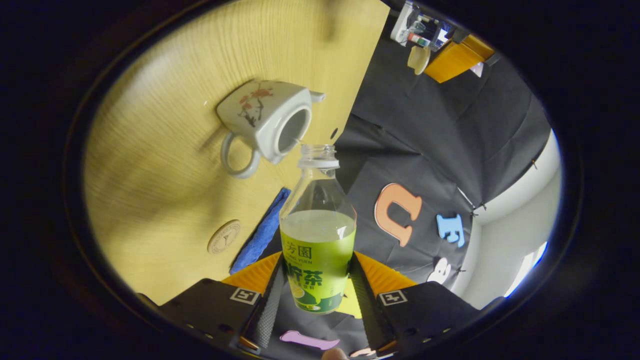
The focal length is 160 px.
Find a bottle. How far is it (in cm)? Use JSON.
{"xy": [318, 216], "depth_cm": 10.4}
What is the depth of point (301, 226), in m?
0.10
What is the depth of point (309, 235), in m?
0.10
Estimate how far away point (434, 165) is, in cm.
95.2
